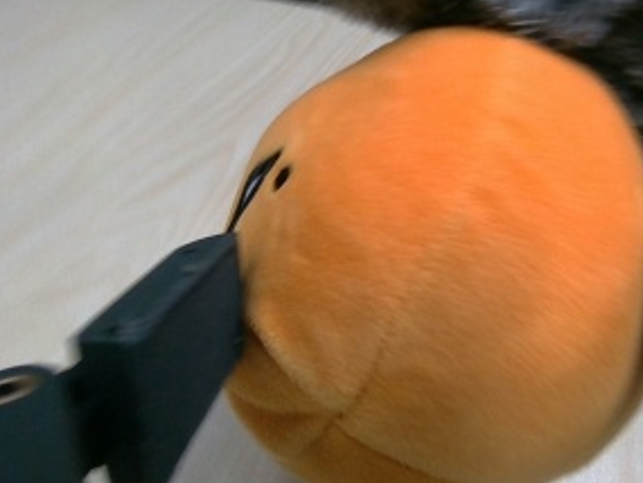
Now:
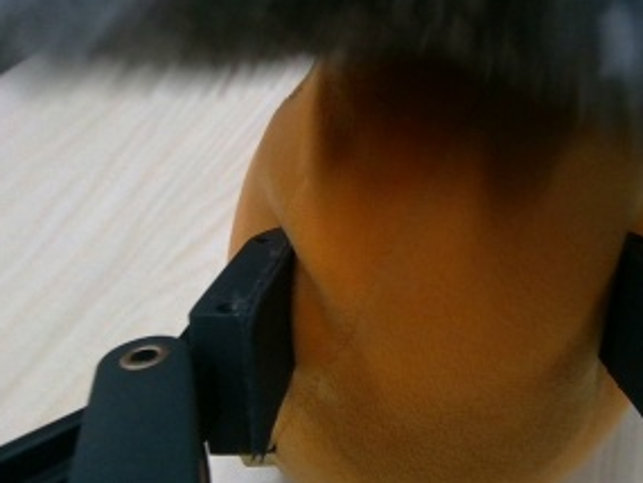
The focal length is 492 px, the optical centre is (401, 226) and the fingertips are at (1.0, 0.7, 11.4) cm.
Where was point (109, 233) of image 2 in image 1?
[51, 159]
